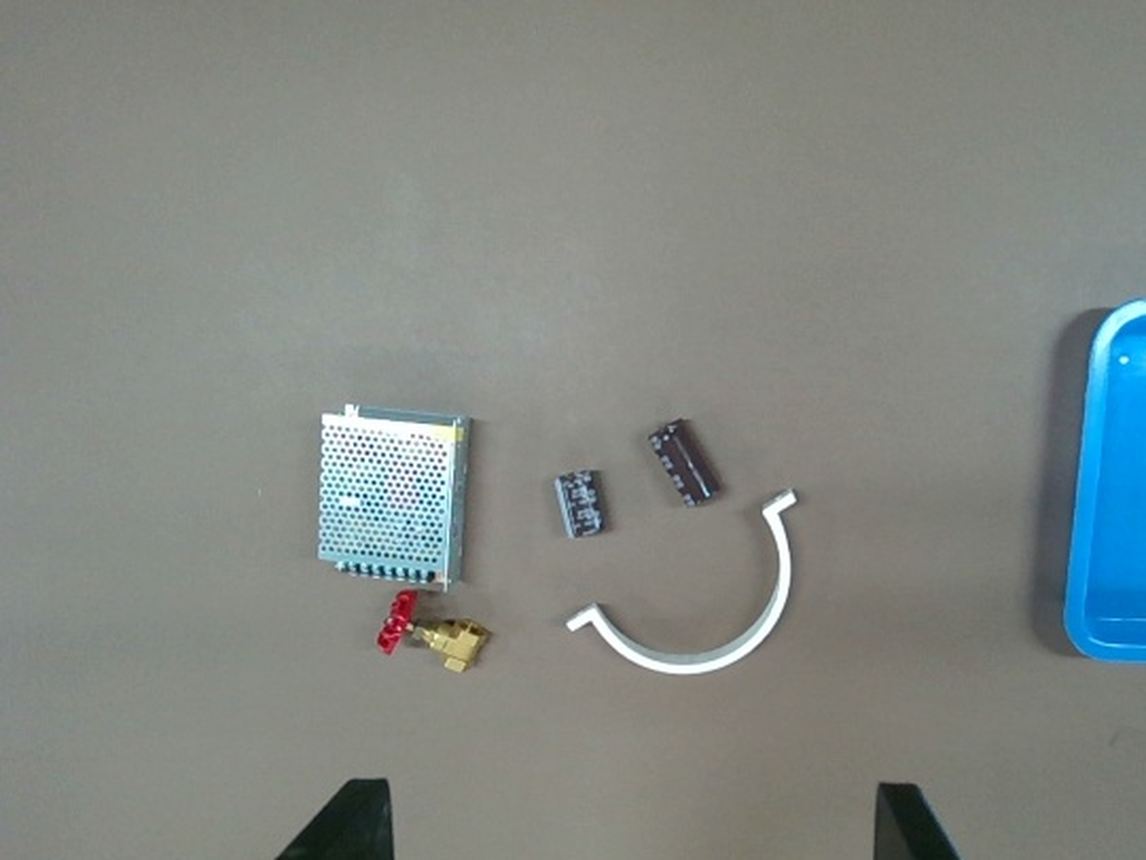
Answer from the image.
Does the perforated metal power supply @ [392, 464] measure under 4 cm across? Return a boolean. false
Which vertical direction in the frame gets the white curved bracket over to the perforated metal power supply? up
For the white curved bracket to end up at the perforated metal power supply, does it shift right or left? left
